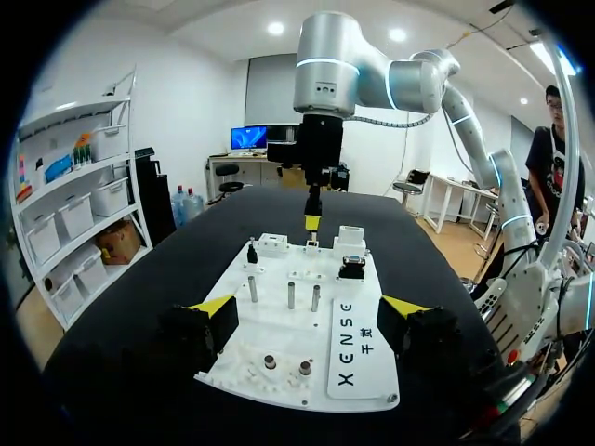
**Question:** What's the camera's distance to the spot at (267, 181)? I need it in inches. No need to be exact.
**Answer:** Estimated at 121 in.

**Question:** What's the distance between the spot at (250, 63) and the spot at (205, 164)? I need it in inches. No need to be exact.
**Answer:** roughly 85 in

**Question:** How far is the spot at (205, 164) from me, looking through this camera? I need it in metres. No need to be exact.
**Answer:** Maybe 2.44 m.

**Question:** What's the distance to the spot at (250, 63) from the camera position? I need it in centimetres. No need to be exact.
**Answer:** That's 254 cm.

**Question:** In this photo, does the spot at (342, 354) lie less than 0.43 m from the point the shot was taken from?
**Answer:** yes

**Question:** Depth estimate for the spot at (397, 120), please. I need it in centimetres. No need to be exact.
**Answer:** 238 cm or so.

